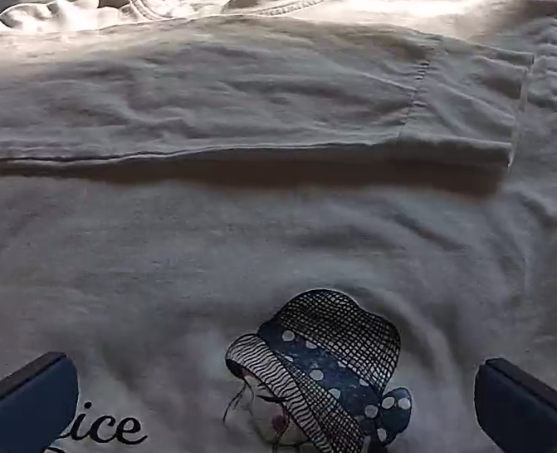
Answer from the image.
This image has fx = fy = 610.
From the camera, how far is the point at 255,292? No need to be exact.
approximately 24 centimeters
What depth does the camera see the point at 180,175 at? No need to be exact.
approximately 29 centimeters
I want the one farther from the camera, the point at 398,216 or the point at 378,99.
the point at 378,99
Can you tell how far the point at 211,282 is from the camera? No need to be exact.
approximately 25 centimeters
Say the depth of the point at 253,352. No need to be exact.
approximately 23 centimeters
